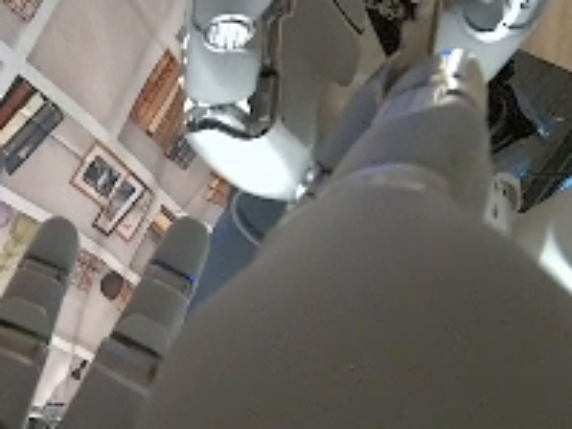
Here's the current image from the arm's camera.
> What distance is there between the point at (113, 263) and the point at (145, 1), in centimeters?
I'd say 40.4 centimeters.
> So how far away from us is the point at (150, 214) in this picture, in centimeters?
Estimated at 108.9 centimeters.
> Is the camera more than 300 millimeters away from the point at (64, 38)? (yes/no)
Yes
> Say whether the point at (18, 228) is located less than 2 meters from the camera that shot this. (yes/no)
Yes
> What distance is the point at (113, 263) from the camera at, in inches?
I'd estimate 42.0 inches.
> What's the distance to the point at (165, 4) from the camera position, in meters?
Estimated at 0.900 meters.
